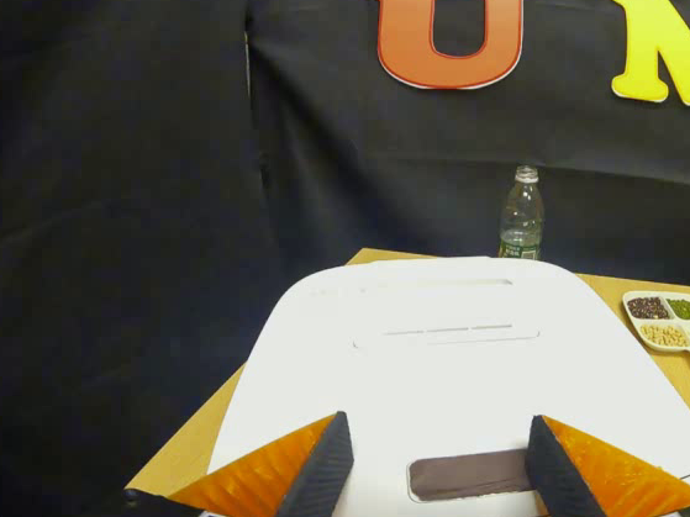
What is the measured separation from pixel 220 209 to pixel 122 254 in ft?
0.72

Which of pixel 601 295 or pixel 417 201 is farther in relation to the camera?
pixel 417 201

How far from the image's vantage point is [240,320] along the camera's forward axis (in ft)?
2.72

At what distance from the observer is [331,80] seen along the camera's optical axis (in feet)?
2.27

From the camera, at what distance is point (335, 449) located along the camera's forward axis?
5.29 inches

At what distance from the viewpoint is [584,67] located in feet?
1.68

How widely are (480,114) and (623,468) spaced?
666mm

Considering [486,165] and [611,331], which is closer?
[611,331]

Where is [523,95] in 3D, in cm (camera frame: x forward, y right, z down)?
(57.7, 28.9, -32.8)

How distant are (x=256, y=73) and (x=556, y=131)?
0.61 meters

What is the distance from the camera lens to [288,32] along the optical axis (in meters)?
0.68

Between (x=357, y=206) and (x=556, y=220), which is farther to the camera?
(x=357, y=206)

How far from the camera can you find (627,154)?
1.773 ft

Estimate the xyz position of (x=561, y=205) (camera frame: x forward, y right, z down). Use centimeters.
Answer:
(62.7, 38.4, -11.4)

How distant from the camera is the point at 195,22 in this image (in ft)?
1.92

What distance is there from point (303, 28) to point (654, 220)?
81.2 cm

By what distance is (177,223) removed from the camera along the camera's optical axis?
69.1 centimetres
